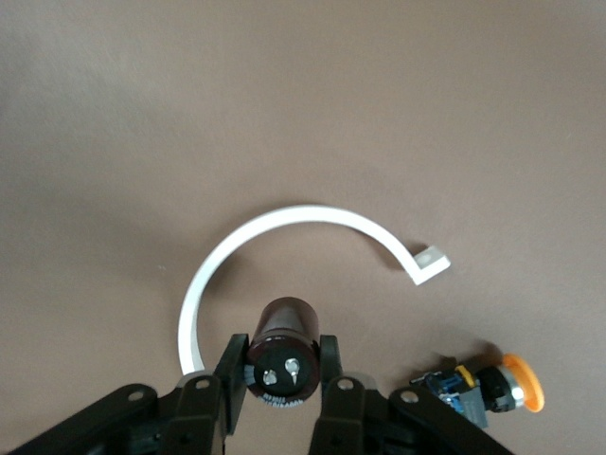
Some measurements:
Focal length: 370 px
### How wide does the hand have to open to take the capacitor seen at x=282, y=357 in centimeters? A rough figure will do.
3 centimetres

